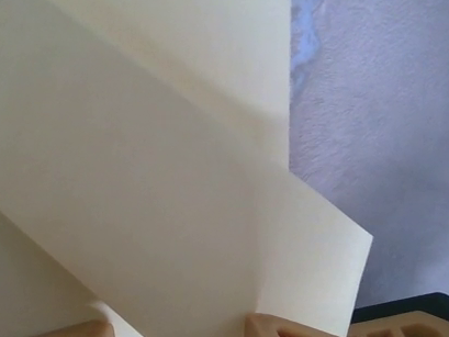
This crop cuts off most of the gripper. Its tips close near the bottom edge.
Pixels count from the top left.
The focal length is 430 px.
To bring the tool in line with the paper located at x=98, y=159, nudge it left.
